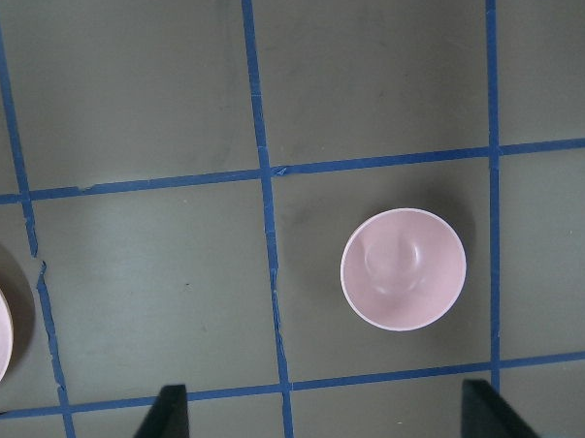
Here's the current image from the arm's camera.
**Question:** How far must the arm move sideways so the gripper is aligned with the bowl located at x=404, y=265 (inches)? Roughly is fine.
**Answer:** right by 4 inches

**Question:** If the end effector travels 7.2 inches straight along where it's pointed, does it stop short of the bowl located at x=404, y=265? (yes/no)
**Answer:** yes

